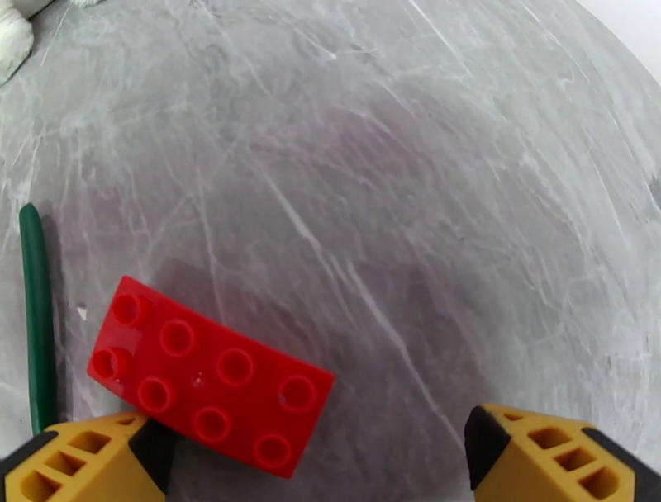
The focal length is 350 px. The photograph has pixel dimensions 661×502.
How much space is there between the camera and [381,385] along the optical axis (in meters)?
0.103

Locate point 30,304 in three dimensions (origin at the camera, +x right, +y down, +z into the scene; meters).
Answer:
(-0.100, 0.016, 0.085)

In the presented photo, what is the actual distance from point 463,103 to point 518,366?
0.371 ft

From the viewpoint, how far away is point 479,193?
0.123m

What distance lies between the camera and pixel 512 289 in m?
0.116

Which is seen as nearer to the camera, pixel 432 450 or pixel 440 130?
pixel 432 450

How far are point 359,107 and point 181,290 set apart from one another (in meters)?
0.093

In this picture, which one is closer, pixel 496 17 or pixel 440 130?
pixel 440 130

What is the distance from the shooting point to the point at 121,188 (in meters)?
0.108

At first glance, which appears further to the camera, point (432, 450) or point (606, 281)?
point (606, 281)

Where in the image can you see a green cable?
[32,314]

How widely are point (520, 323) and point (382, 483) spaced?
77 millimetres

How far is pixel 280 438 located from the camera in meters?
0.072

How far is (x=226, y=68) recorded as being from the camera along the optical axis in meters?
0.124

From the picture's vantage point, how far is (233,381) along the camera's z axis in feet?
0.245

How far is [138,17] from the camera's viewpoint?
129mm

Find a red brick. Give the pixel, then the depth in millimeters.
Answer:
(210, 375), 75 millimeters

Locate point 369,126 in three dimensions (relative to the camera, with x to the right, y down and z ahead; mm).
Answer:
(18, -50, 124)
